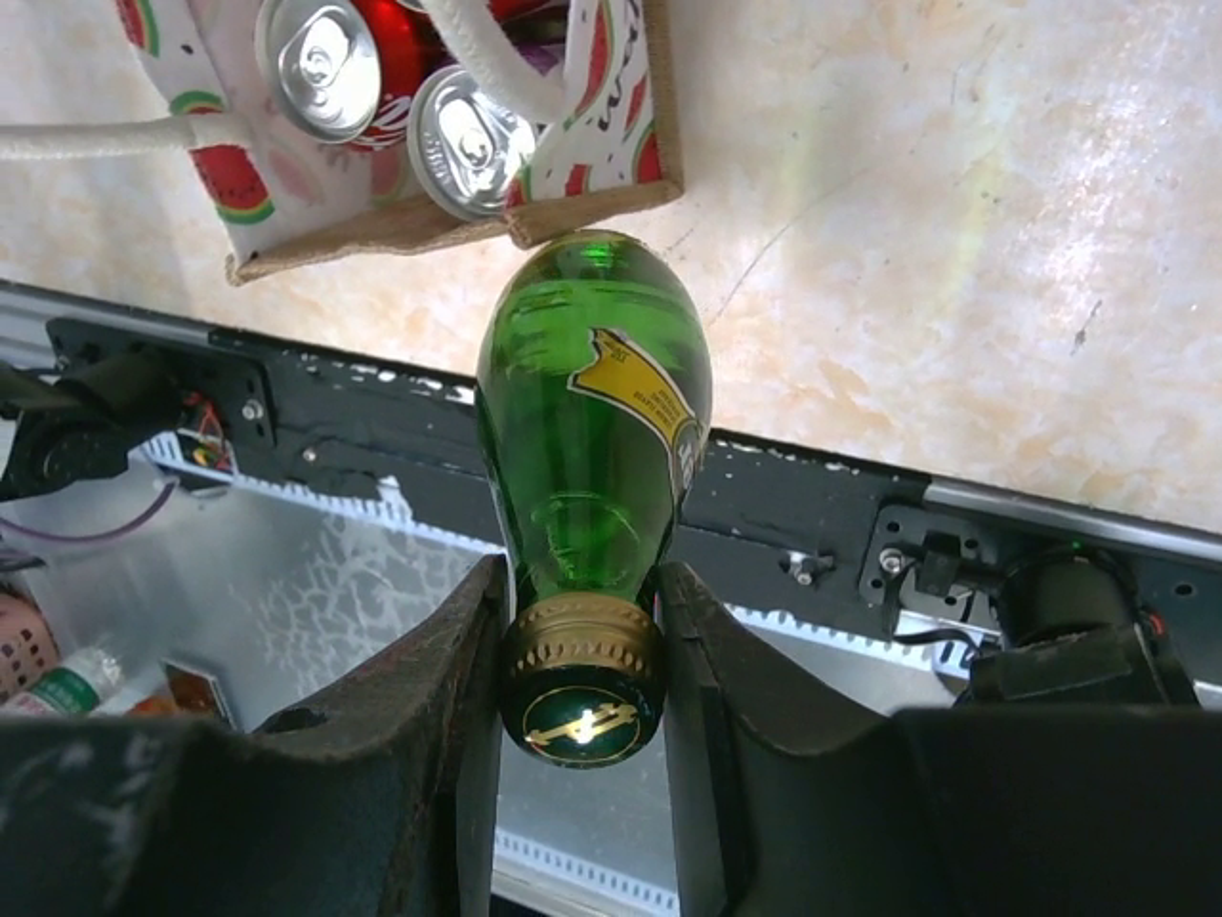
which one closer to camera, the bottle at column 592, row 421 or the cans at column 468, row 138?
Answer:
the bottle
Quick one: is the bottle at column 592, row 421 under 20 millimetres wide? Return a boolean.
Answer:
false
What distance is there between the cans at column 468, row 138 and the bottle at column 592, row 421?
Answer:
around 16.7 centimetres
